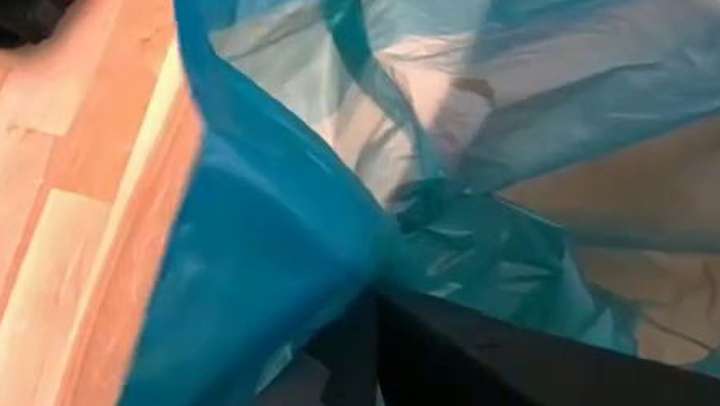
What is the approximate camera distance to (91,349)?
31.6 cm

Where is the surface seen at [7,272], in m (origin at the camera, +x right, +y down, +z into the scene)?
(-0.229, 0.045, 0.320)

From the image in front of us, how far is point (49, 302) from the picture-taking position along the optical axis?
31.9 cm

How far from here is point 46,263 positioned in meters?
0.33

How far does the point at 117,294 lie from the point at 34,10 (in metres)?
0.19

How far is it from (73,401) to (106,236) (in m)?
0.10

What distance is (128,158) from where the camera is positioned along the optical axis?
34.8 cm

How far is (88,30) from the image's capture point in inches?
14.44

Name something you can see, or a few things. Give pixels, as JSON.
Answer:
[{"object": "teal bag", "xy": [344, 268]}]

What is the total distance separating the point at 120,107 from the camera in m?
0.36

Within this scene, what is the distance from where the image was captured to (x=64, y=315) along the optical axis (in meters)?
0.32

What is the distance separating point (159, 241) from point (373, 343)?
0.961 feet

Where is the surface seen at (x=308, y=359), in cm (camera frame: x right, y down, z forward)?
(-0.7, 2.2, 7.2)

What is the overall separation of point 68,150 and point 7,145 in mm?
42

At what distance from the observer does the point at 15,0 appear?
1.052 ft
